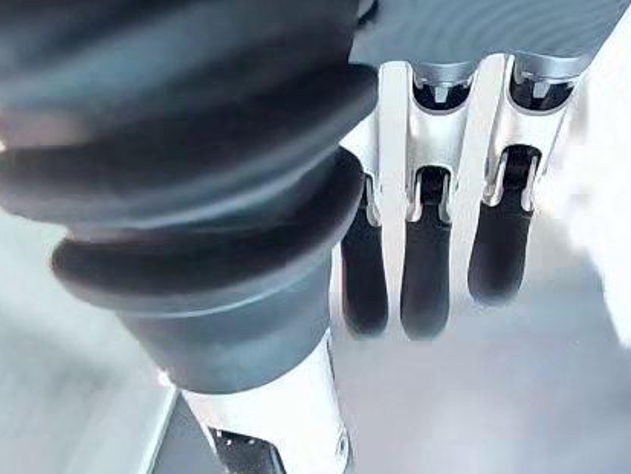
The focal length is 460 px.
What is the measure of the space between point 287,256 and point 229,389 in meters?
0.03

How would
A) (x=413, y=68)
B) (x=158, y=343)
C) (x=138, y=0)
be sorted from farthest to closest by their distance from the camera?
(x=413, y=68), (x=158, y=343), (x=138, y=0)

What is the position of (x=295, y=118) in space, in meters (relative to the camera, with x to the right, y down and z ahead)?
(-0.002, -0.015, 0.057)

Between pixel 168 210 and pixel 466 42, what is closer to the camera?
pixel 168 210

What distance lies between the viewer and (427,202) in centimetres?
13.6

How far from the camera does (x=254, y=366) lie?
3.20 inches

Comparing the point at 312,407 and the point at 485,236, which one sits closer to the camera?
the point at 312,407

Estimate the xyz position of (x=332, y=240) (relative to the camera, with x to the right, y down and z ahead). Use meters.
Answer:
(0.003, 0.001, 0.068)

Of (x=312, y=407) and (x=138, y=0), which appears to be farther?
(x=312, y=407)

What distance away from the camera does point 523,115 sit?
4.61 inches

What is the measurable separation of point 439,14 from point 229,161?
0.147ft

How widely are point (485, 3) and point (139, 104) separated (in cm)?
5.8

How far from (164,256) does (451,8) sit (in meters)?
0.06

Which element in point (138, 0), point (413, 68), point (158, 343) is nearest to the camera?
point (138, 0)

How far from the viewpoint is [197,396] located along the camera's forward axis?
87 mm

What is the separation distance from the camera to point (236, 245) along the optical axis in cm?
6.4

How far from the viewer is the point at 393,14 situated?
2.64 inches

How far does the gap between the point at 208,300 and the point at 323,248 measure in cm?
1.7

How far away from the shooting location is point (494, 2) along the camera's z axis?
2.95 inches

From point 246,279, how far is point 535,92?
0.09m

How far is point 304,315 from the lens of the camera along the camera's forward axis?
0.270ft

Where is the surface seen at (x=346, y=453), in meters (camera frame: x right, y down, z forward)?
(0.010, 0.068, 0.144)

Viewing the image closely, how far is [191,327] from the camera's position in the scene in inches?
2.83
